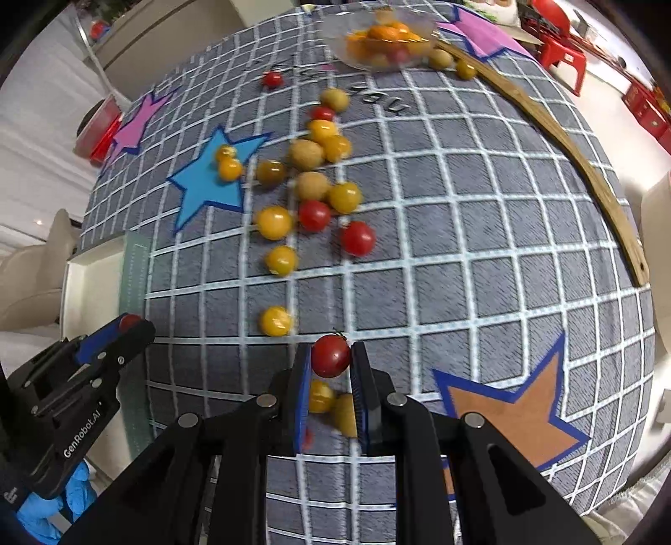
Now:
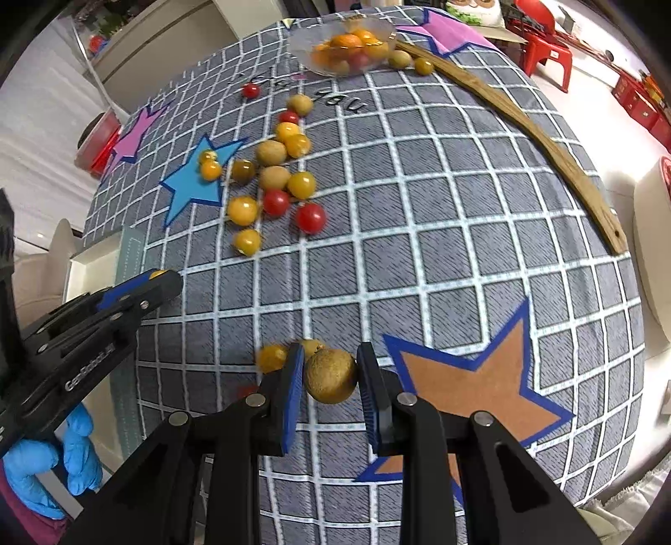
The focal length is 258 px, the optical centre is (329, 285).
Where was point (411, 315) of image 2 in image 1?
[461, 349]
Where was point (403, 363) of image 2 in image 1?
[450, 397]
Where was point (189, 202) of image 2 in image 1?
[203, 204]
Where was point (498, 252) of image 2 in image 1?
[542, 285]
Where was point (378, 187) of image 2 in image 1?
[429, 206]
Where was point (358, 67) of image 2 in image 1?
[397, 63]
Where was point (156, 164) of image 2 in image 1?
[162, 157]
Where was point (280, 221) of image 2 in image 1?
[318, 237]
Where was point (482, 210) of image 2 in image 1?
[531, 240]
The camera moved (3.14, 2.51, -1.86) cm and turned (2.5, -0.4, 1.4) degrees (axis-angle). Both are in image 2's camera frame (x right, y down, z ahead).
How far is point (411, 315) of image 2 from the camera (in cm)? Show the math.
Same point in image 1: (461, 349)
Lens distortion: too large to triangulate
Depth by eye: about 15.7 cm
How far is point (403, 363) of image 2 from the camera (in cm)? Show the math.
Same point in image 1: (450, 397)
Lens distortion: too large to triangulate
Depth by eye: about 15.1 cm
